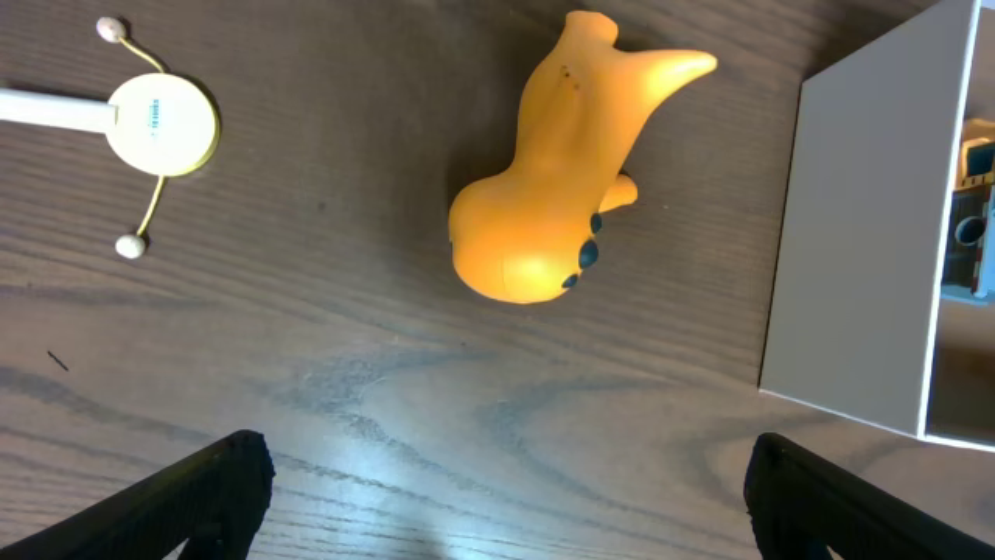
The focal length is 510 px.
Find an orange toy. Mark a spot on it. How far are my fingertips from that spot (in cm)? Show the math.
Where the fingertips would meet: at (496, 459), depth: about 9.5 cm
Orange toy: at (523, 215), depth: about 21.4 cm
Ahead = object depth - fingertip depth = 21.4 - 9.5 = 11.9 cm
Right of the fingertips: about 1.0 cm
Down from the fingertips: about -6.1 cm
Distance = sqrt(ahead^2 + right^2 + down^2) = sqrt(11.9^2 + 1.0^2 + (-6.1)^2) = 13.4 cm
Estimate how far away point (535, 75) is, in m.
0.238
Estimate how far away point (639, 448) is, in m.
0.282
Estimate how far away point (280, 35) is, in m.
0.265
